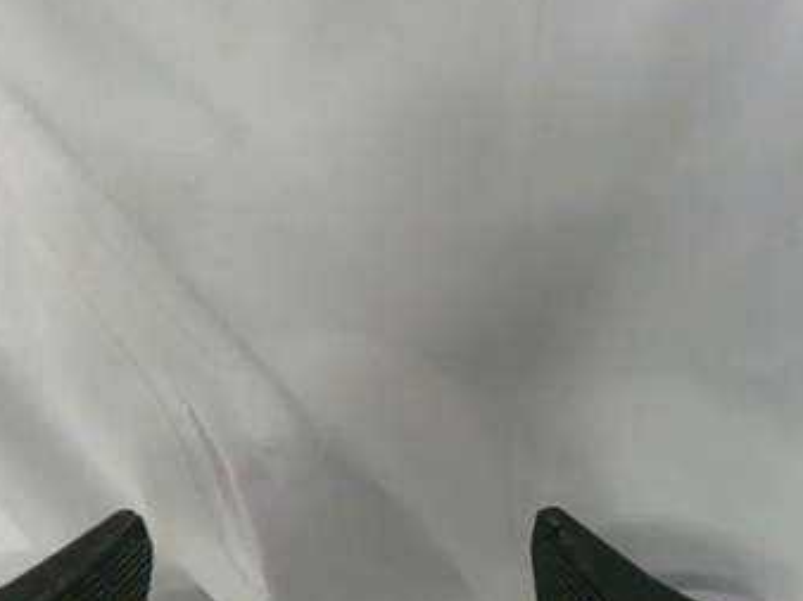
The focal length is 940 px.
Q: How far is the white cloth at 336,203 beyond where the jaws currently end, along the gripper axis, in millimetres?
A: Something like 64 mm.
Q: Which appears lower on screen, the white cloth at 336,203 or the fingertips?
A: The fingertips are lower in the 2D image.
